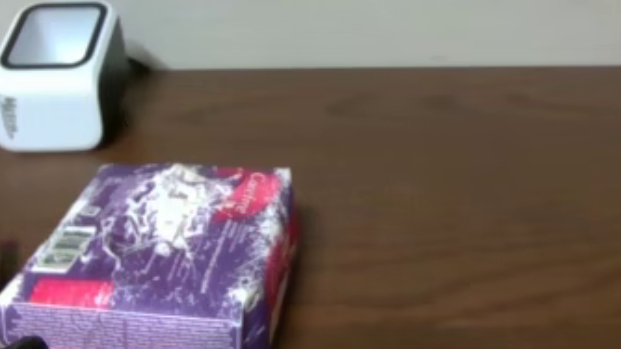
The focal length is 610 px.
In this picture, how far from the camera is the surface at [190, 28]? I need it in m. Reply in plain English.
The distance from the camera to the surface at [190, 28] is 0.588 metres.
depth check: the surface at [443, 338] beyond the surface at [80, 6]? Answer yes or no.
no
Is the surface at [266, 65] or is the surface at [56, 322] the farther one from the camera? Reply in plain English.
Seen from the camera, of the surface at [266, 65] and the surface at [56, 322] the further one is the surface at [266, 65].
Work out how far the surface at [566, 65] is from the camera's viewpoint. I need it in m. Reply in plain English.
Measured from the camera, the surface at [566, 65] is 0.588 metres away.
